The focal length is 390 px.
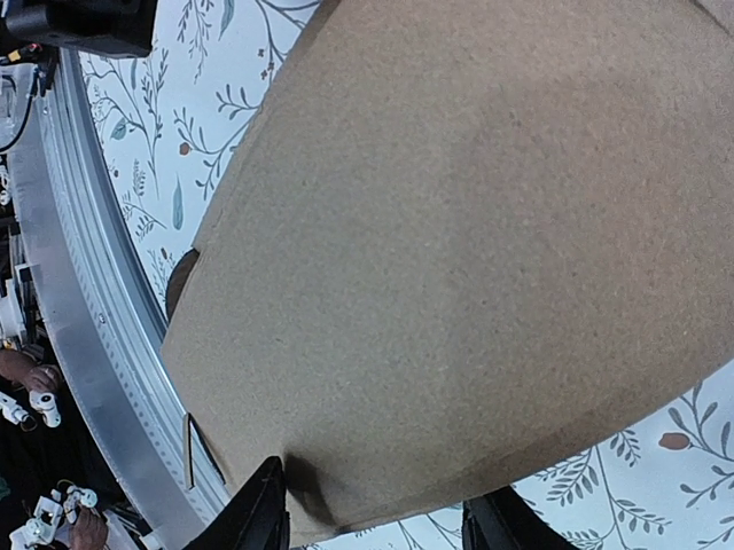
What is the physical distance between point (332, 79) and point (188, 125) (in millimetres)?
143

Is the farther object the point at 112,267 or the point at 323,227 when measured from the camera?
the point at 112,267

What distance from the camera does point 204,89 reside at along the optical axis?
0.551ft

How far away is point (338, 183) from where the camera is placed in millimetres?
77

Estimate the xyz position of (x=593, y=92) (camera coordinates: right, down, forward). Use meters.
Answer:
(0.033, -0.026, 0.046)

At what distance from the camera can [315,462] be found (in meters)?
0.09

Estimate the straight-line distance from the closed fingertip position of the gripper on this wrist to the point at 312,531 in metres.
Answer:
0.03

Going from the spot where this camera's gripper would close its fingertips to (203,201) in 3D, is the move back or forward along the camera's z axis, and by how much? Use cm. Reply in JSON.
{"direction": "forward", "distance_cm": 9.2}

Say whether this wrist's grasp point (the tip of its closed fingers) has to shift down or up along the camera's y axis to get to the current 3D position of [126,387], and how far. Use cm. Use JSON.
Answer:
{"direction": "down", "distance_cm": 6.2}

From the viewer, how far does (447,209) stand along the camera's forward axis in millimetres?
64

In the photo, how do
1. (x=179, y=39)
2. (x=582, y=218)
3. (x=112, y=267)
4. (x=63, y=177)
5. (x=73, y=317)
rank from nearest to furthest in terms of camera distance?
(x=582, y=218), (x=179, y=39), (x=112, y=267), (x=63, y=177), (x=73, y=317)

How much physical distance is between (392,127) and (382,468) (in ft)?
0.22

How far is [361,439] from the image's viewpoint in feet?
0.25

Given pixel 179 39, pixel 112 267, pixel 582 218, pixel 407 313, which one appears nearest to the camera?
pixel 582 218

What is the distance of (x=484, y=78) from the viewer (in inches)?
2.18

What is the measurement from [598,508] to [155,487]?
49.4cm

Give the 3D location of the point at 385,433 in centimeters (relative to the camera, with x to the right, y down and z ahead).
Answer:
(0.3, 3.2, 7.4)

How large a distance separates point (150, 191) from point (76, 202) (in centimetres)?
18.0

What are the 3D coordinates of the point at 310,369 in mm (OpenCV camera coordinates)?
(-13, 22, 85)

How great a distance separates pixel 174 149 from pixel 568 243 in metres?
0.20

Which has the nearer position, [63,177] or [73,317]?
[63,177]

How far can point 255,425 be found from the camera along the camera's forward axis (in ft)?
0.33

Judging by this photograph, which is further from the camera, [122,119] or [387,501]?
[122,119]

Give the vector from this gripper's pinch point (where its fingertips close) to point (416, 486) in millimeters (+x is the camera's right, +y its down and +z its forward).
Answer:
(9, -9, -21)

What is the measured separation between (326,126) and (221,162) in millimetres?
116

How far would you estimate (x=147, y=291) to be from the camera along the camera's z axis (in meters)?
0.26

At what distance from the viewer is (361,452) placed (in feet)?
0.26
